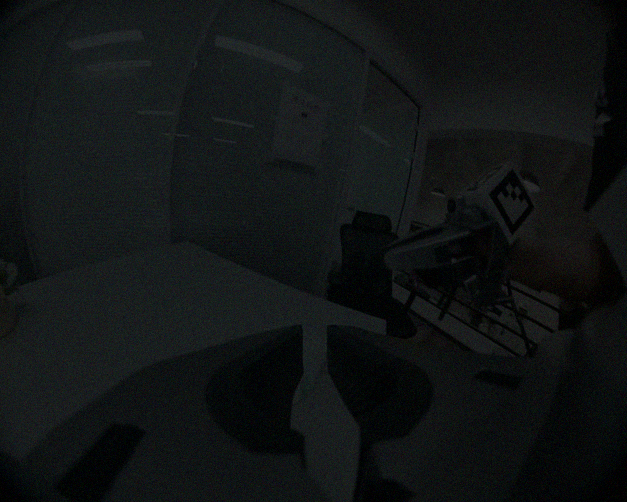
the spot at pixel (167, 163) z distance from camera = 636mm
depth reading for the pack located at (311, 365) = 308mm
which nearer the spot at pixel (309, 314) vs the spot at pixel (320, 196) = the spot at pixel (309, 314)
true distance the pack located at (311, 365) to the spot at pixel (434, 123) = 2195mm
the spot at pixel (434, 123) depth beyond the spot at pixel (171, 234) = 468mm
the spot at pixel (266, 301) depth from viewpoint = 512mm
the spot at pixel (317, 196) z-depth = 1114mm
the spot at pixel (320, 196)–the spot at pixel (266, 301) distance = 836mm
